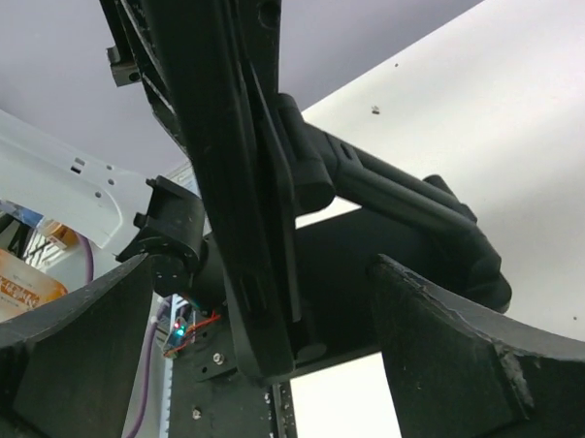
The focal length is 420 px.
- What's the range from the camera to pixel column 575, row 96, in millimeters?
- The range from the camera to pixel column 575, row 96 is 389 millimeters.
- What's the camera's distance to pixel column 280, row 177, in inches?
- In this image, the depth of pixel column 280, row 177 is roughly 4.0 inches.
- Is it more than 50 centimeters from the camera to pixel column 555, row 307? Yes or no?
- no
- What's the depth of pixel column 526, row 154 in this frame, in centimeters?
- The depth of pixel column 526, row 154 is 37.9 centimeters.
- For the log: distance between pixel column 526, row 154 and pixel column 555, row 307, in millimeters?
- Measured point to point, pixel column 526, row 154 and pixel column 555, row 307 are 145 millimeters apart.
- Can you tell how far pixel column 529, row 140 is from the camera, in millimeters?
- From the lens, pixel column 529, row 140 is about 385 millimeters away.
